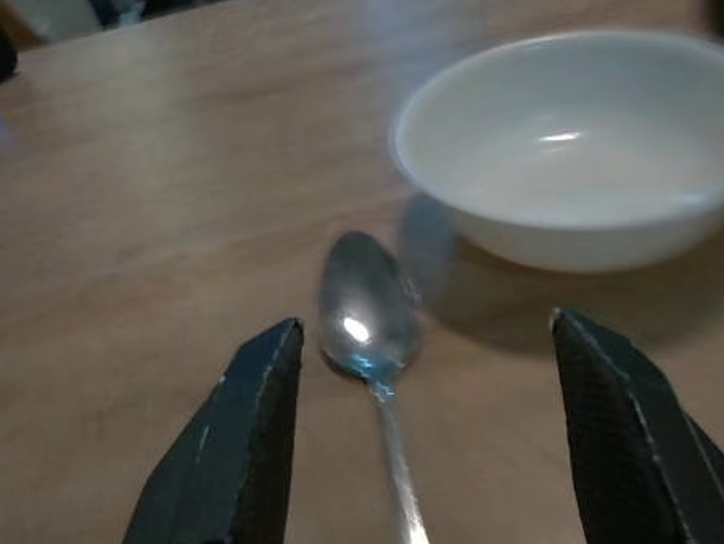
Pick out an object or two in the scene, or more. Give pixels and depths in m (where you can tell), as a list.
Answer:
- white bowl [597,145]
- spoon [380,369]: 0.230 m

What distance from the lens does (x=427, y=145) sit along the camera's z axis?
0.273m

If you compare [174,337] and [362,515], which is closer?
[362,515]

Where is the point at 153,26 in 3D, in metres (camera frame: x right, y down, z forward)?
(-0.186, -0.220, 0.590)

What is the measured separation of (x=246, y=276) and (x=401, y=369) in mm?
95

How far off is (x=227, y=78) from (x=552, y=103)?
26.2 centimetres

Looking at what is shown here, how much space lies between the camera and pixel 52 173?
41.1 cm

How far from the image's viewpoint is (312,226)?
30.9 centimetres

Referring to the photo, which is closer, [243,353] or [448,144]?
[243,353]

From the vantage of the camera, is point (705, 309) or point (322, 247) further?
point (322, 247)

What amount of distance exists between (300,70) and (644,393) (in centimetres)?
41.6

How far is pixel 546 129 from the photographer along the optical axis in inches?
11.46

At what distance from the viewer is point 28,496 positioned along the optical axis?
22.9 cm

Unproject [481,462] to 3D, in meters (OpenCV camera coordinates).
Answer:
(0.036, 0.056, 0.197)

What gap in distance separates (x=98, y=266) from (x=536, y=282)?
8.04 inches

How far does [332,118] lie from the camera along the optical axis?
1.278ft

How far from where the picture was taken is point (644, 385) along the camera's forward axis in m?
0.079

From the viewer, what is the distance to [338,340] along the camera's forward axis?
241 millimetres
